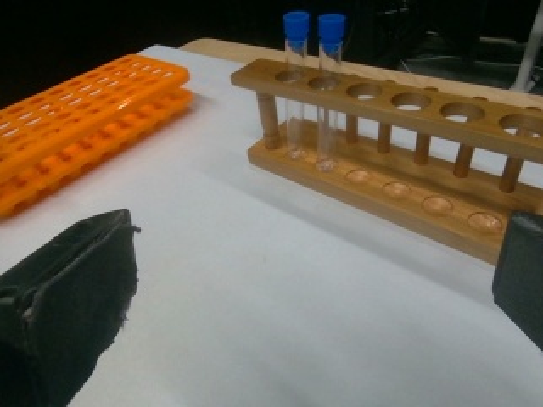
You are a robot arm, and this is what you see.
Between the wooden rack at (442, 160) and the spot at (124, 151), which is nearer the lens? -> The wooden rack at (442, 160)
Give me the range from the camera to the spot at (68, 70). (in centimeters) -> 108.9 cm
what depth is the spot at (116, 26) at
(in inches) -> 46.9 in
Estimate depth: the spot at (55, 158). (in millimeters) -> 348 mm
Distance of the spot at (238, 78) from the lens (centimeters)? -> 27.8 cm
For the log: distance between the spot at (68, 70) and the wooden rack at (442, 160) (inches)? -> 45.2 in
